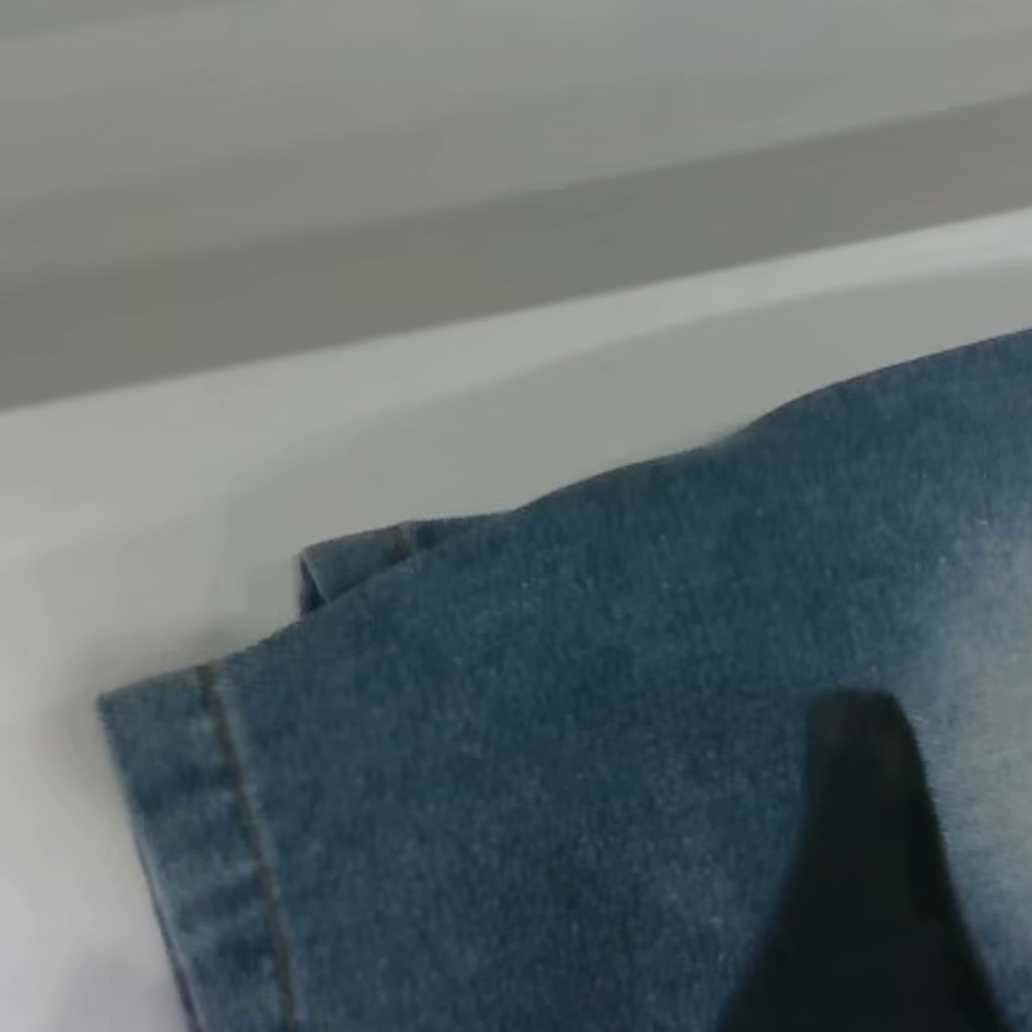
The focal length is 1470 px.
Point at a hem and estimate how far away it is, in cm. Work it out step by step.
Position in the image: (212, 841)
Edges: (146, 869), (258, 844)
Size in the image = √((258 - 146)² + (869 - 844)²) = 115 px
Physical size ≈ 2.0 cm
Distance from the camera = focal length × physical size / size in the image = 1470 × 2.0 / 115 = 25.6 cm
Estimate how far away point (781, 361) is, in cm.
30.5
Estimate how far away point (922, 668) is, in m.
0.265
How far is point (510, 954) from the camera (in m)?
0.246
